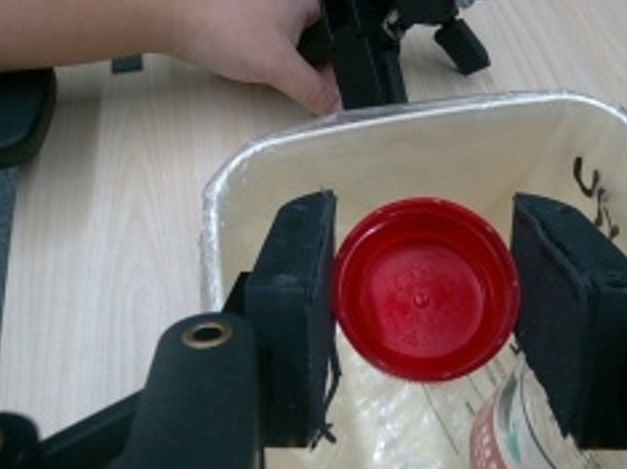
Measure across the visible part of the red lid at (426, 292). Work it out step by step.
Real size ≈ 2.8 cm
Edge pixels: (426, 198), (426, 379)
Size in the image = 379 − 198 = 181 px
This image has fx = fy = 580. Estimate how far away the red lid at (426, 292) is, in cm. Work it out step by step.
Distance = focal length × real size ÷ size in the image = 580 × 2.8 ÷ 181 = 9.0 cm
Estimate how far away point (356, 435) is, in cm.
27.7
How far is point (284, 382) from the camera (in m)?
0.075
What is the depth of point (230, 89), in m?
0.402
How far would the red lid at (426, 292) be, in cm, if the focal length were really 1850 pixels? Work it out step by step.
Distance = focal length × real size ÷ size in the image = 1850 × 2.8 ÷ 181 = 28.6 cm
